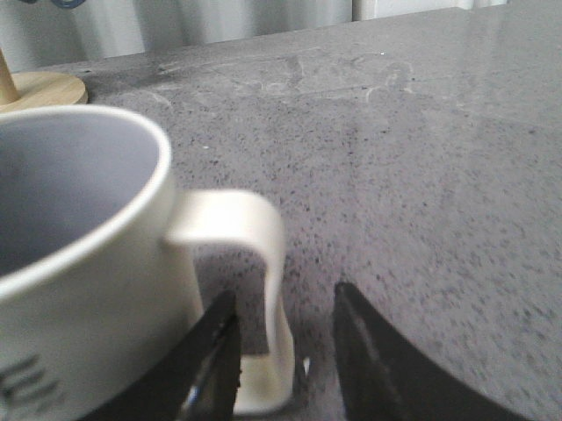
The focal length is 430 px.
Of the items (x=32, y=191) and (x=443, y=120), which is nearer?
(x=32, y=191)

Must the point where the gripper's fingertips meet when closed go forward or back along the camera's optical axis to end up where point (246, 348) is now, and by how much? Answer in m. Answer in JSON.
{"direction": "forward", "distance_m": 0.057}

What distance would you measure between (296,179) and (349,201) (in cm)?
3.9

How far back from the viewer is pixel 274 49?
0.482 m

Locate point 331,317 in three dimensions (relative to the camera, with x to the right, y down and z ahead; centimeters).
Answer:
(2.2, 4.9, 18.3)

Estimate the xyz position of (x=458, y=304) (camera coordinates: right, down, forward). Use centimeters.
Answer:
(7.6, 4.4, 18.5)

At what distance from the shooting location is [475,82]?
0.378 meters

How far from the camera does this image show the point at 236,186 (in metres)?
0.267

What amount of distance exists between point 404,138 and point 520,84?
143 millimetres

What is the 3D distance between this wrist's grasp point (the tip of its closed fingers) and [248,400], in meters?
0.044

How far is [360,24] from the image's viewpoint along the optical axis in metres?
0.542

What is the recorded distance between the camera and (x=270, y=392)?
14.3 cm

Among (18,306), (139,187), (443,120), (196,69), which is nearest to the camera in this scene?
(18,306)

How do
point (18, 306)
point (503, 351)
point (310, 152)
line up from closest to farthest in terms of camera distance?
point (18, 306)
point (503, 351)
point (310, 152)

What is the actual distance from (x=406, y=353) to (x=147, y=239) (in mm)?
56

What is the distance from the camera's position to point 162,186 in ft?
0.315

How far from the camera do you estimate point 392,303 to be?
187 millimetres

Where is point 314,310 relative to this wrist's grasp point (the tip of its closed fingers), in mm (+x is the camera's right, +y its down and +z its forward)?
(13, 15, 70)

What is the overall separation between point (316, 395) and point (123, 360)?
0.274ft

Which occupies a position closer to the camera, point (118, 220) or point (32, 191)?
point (118, 220)

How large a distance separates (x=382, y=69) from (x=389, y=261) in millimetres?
262

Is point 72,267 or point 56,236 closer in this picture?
point 72,267

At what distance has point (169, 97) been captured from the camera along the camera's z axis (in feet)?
1.271

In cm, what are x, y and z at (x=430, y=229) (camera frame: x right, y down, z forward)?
(7.9, 1.5, 22.5)

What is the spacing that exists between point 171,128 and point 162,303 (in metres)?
0.254

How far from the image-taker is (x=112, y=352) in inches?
3.65

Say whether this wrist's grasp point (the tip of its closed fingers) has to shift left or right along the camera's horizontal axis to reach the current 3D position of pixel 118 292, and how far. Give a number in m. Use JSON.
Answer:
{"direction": "left", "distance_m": 0.035}
